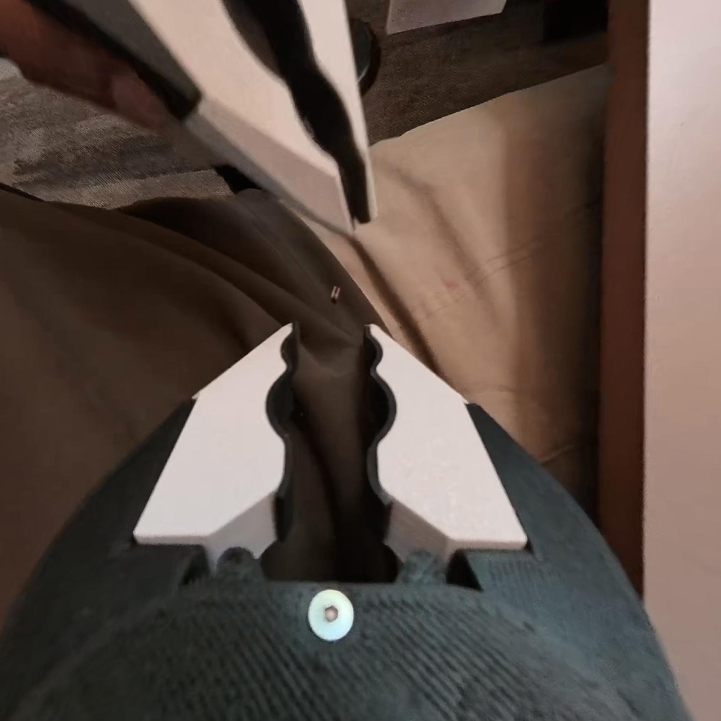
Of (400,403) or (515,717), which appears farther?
(400,403)

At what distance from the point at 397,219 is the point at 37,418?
186mm

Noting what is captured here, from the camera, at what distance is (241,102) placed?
3.64 inches

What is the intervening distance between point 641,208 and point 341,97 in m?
0.092

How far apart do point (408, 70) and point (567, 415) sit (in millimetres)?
1056

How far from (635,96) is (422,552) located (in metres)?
0.143

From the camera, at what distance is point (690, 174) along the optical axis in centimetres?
10.6

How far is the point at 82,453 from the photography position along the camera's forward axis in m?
0.111

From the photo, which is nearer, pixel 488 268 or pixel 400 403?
pixel 400 403

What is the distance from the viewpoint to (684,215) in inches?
4.14

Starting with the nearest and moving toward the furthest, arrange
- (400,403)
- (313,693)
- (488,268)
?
(313,693)
(400,403)
(488,268)

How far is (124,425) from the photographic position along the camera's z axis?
0.397 ft

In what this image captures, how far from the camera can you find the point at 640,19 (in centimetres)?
11.6

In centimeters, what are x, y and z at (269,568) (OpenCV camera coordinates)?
(-2.9, 6.6, 11.6)

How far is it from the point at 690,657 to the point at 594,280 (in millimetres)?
139

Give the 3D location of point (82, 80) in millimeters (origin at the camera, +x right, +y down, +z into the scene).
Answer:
(-81, -81, 100)

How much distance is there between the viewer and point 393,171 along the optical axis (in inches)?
8.71

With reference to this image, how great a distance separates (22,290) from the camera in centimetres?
12.2

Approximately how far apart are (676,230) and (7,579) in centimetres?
20.1

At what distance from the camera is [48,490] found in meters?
0.103

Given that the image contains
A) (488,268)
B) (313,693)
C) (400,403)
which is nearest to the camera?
(313,693)

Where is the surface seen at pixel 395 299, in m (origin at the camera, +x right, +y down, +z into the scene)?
(0.017, -0.033, 0.200)
